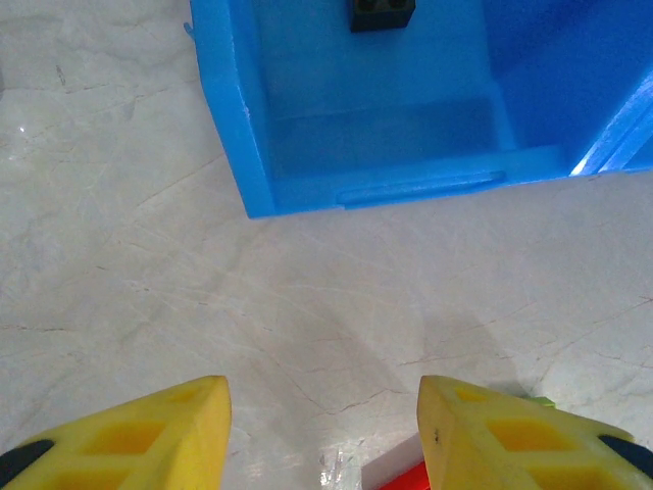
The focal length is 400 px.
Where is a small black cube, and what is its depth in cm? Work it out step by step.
Position in the image: (370, 14)
Edge pixels: (351, 16), (410, 16)
Span in pixels = 410 - 351 = 59 px
Actual span ≈ 3.2 cm
Distance = focal length × actual span / span in pixels = 400 × 3.2 / 59 = 21.7 cm
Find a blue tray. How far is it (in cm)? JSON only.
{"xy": [491, 94], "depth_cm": 22.2}
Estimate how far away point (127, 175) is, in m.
0.220
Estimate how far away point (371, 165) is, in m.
0.222
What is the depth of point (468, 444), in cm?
6.4
